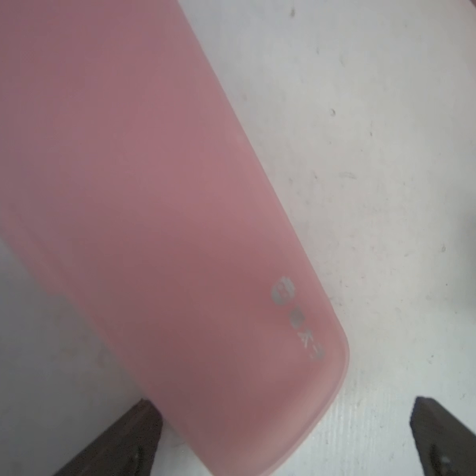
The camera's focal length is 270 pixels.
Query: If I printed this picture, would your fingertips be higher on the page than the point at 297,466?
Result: Yes
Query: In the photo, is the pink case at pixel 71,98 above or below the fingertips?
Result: Above
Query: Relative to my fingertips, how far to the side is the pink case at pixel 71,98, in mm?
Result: Left by 65 millimetres
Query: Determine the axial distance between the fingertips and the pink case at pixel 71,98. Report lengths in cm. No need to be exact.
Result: 4 centimetres
